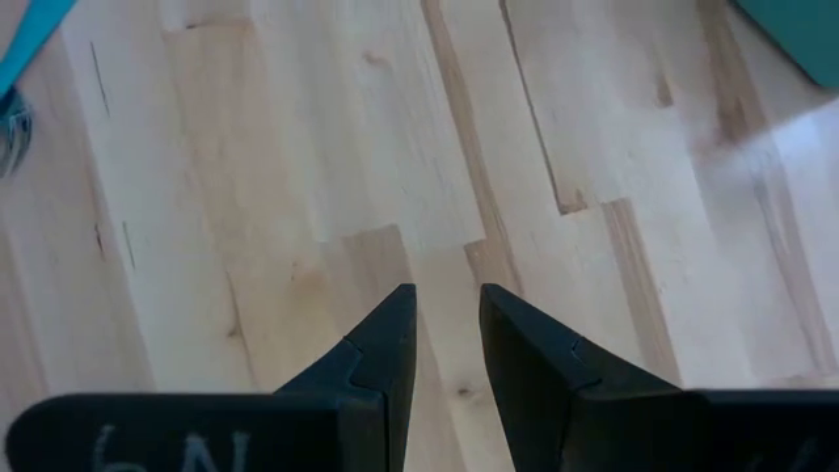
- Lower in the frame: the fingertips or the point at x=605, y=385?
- The point at x=605, y=385
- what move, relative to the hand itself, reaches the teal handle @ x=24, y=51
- Left: 197 millimeters; up: 67 millimeters; forward: 123 millimeters
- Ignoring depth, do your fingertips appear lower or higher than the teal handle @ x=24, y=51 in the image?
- Lower
